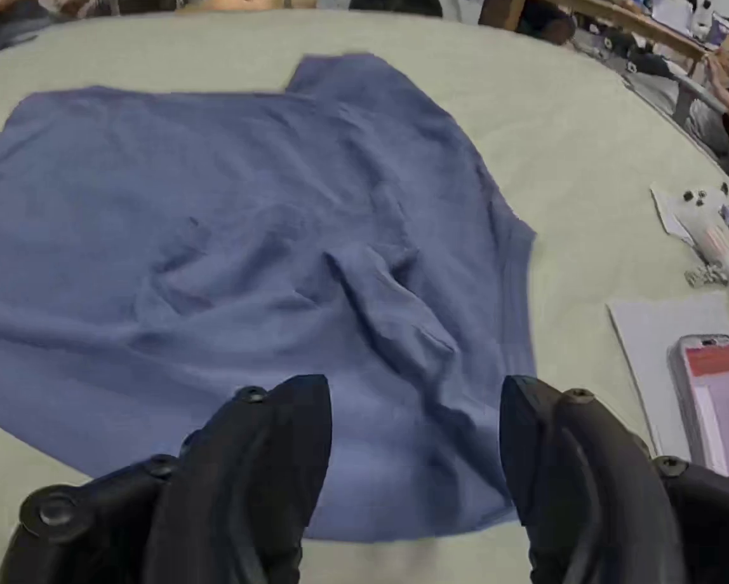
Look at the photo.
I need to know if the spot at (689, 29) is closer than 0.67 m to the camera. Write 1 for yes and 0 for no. 0
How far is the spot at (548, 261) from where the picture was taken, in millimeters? 254 mm.
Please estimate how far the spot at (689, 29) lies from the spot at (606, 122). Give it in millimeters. 1553 mm.
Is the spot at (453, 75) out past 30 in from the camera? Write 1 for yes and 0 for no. 0
